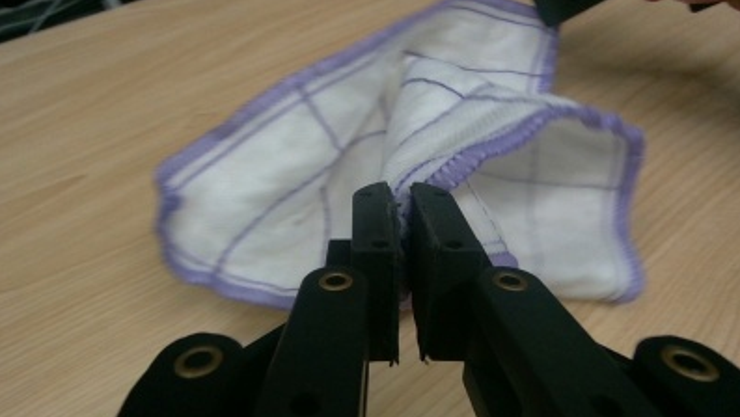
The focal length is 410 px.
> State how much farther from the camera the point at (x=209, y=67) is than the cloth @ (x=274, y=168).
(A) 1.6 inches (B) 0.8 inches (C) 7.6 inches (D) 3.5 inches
D
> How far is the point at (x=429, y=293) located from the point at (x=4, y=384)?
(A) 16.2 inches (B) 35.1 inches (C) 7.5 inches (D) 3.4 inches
C
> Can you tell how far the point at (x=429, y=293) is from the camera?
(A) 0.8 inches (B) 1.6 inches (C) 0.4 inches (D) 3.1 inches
D
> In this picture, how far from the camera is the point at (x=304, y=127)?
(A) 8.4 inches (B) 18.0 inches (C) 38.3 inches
A
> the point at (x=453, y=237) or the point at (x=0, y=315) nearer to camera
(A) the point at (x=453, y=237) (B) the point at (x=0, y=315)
A
